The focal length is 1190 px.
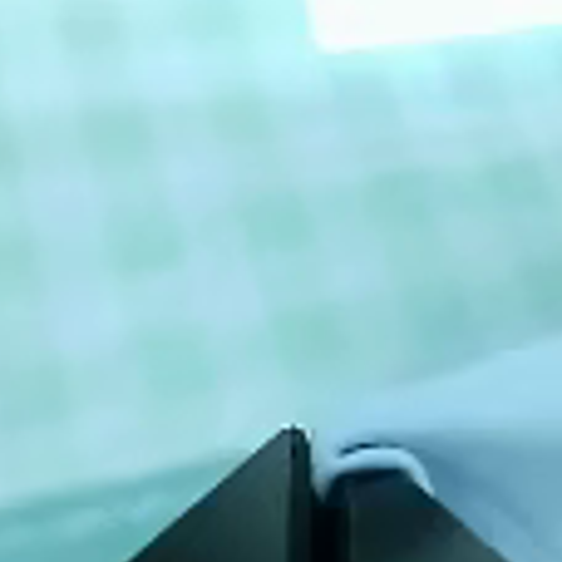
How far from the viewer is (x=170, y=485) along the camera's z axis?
24.12 inches

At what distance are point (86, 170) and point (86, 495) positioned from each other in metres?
0.193

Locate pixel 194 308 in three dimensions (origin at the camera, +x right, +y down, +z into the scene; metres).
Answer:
(-0.048, 0.015, 0.660)

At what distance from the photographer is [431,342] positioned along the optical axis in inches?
26.50

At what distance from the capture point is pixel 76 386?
0.628m

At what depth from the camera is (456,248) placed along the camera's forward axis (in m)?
0.703

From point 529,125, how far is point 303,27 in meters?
0.158

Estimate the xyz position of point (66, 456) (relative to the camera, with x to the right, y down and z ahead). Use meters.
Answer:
(-0.109, 0.090, 0.611)

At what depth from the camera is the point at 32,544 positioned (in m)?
0.588

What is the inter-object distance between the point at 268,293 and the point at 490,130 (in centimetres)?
18.8

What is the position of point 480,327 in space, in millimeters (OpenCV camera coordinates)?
(116, 27, 683)

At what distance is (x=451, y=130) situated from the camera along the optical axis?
0.741m

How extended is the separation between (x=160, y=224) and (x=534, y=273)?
0.224m

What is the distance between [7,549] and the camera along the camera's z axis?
585 millimetres

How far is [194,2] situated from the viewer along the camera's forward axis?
2.486 ft

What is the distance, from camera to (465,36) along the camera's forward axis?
77.6 cm

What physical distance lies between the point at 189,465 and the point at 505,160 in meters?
0.281

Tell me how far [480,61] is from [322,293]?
0.677 ft
